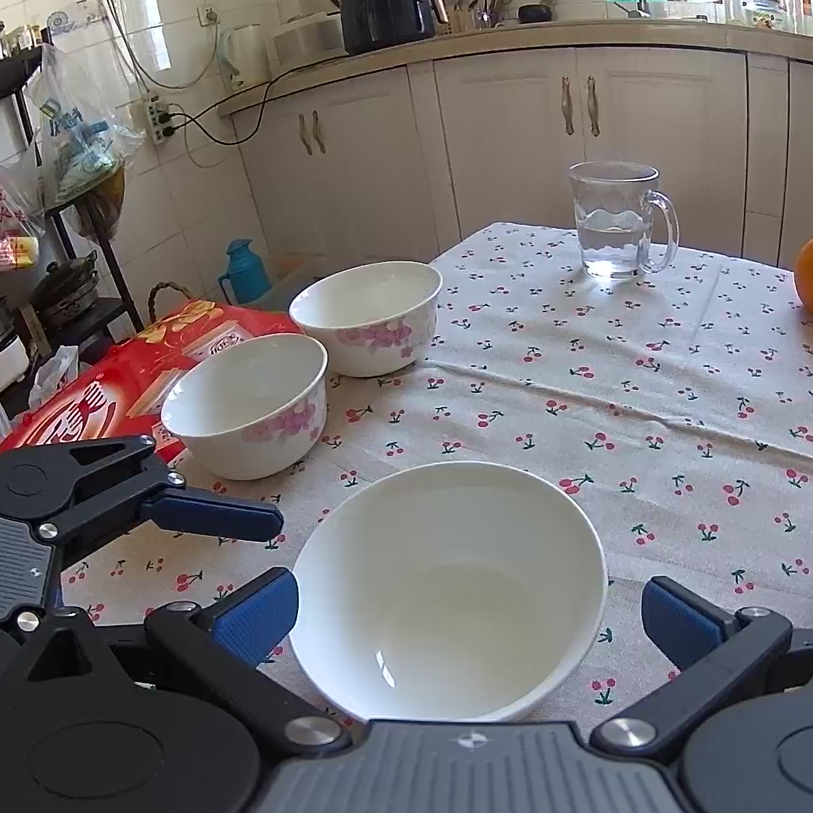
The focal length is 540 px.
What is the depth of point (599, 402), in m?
0.320
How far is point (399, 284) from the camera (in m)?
0.396
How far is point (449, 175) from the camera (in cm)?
127.5
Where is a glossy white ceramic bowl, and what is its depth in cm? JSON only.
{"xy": [216, 409], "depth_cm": 32.6}
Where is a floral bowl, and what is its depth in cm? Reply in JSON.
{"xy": [383, 327], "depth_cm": 32.5}
